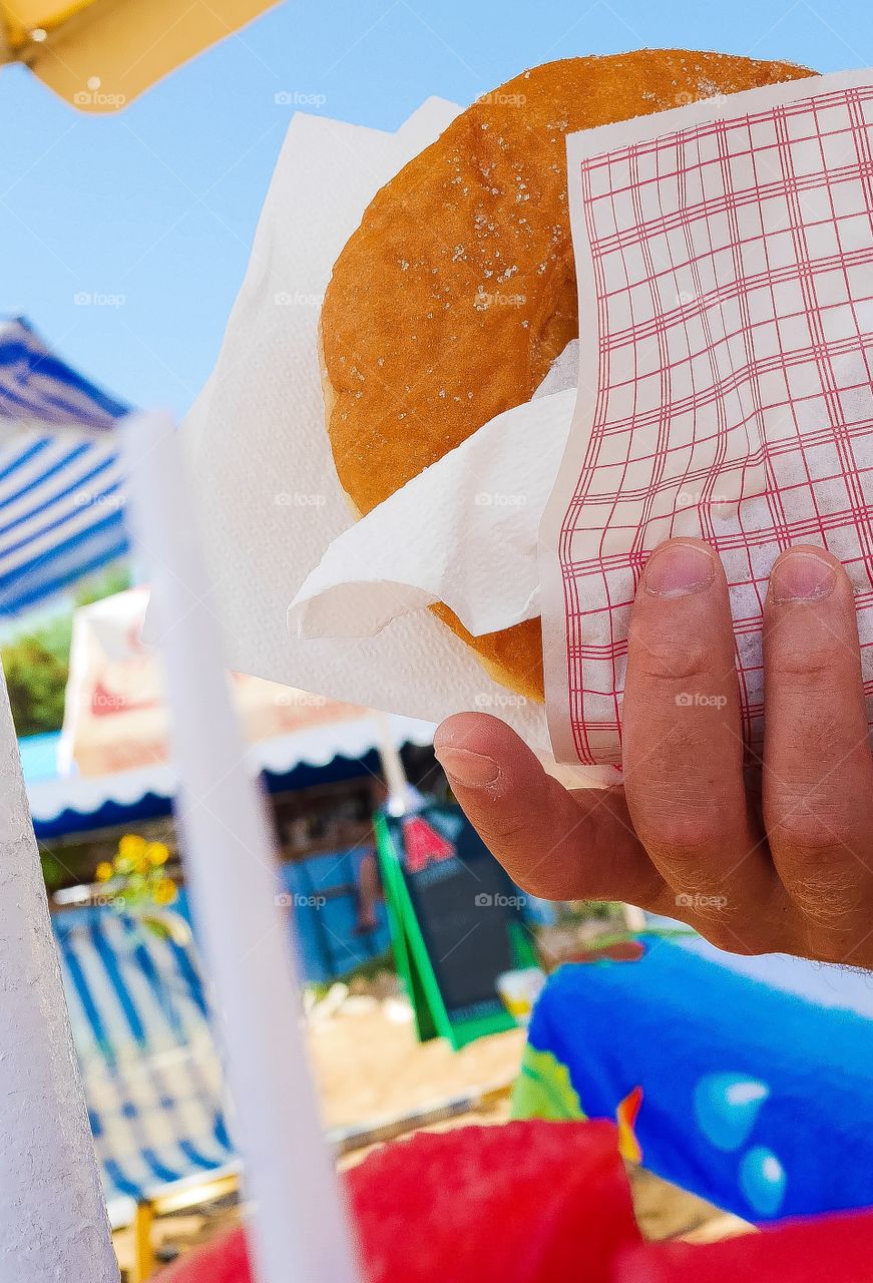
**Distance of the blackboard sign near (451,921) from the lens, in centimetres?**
It's about 458.3cm away.

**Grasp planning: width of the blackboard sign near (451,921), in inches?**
Looks like 20.4in.

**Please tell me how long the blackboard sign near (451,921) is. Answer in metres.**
Maybe 0.920m.

